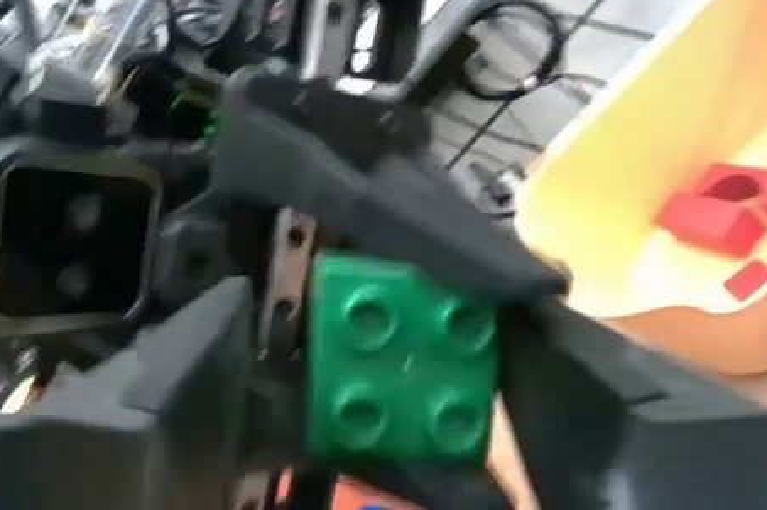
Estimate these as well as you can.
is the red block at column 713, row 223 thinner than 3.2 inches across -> Yes.
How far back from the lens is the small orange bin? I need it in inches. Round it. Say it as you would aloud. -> Seventeen inches.
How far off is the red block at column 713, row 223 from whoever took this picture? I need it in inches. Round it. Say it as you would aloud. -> Sixteen inches.
